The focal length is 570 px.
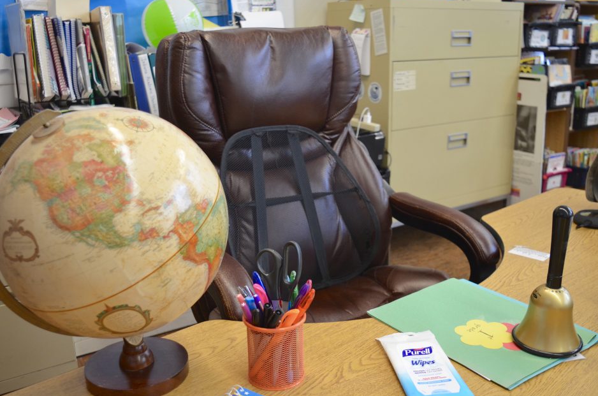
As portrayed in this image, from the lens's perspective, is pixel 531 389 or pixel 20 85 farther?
pixel 20 85

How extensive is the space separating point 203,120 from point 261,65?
23cm

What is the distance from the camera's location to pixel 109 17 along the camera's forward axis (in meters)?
2.12

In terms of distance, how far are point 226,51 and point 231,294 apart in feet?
2.31

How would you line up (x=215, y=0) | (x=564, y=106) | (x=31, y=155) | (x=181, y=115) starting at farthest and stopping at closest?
(x=564, y=106) → (x=215, y=0) → (x=181, y=115) → (x=31, y=155)

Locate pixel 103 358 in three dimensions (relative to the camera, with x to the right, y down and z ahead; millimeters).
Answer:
(-308, 253, 895)

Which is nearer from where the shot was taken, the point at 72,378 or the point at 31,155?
the point at 31,155

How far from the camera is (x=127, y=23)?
2.43 metres

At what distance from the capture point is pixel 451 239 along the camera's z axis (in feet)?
5.04

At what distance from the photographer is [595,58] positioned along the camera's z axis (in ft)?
12.3

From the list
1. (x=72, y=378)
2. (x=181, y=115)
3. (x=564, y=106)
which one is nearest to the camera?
(x=72, y=378)

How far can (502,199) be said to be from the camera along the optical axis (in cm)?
357

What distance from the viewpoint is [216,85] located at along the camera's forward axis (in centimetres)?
151

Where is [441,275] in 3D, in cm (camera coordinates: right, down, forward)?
(40, 22, 158)

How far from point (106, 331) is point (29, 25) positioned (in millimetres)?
1616

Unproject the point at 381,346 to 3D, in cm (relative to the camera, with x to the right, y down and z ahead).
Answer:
(14, 25, 94)

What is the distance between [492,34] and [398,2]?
0.70 meters

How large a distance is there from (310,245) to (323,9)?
1.84m

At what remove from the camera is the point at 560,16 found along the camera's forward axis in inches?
138

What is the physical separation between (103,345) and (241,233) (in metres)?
1.00

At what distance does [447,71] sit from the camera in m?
2.96

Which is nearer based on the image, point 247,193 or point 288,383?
point 288,383

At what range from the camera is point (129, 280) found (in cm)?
72
